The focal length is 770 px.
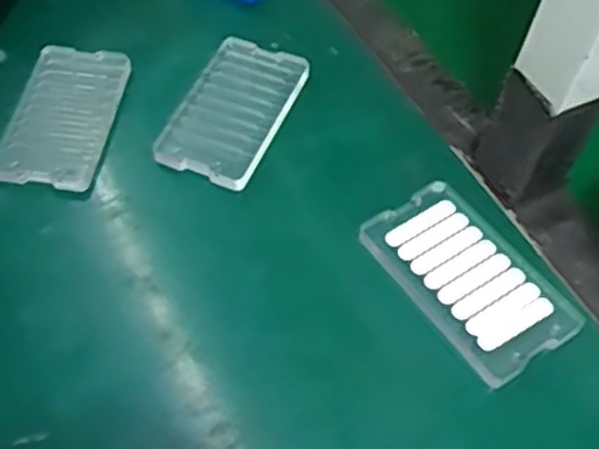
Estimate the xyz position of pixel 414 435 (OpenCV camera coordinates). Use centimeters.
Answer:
(6.0, 11.3, 42.5)

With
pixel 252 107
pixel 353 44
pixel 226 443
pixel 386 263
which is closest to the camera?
pixel 226 443

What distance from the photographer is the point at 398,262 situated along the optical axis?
0.477 meters

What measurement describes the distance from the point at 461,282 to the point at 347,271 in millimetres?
67

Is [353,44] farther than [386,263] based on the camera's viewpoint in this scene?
Yes

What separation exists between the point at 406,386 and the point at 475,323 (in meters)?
0.054

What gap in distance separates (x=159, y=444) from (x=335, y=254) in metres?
0.160

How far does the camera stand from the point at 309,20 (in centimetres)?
60.7

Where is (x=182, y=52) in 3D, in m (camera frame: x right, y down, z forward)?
(-0.090, -0.132, 0.583)

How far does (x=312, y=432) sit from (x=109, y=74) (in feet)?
0.968

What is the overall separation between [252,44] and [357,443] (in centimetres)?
30.5

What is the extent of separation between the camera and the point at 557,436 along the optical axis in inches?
16.90

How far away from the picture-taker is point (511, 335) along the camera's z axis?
451 millimetres

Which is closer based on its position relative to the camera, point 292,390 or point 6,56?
point 292,390

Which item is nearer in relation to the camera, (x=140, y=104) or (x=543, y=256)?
(x=543, y=256)

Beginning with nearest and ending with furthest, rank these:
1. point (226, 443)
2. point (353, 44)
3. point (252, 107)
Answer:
point (226, 443), point (252, 107), point (353, 44)

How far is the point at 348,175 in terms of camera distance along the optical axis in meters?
0.524

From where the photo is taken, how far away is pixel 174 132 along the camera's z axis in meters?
0.527

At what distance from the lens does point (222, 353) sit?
0.449 metres

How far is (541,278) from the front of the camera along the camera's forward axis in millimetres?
479

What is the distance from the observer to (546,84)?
0.431 meters

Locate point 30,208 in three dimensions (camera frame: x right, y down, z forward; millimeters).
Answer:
(-178, -11, 493)

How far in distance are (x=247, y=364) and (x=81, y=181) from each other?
171 millimetres
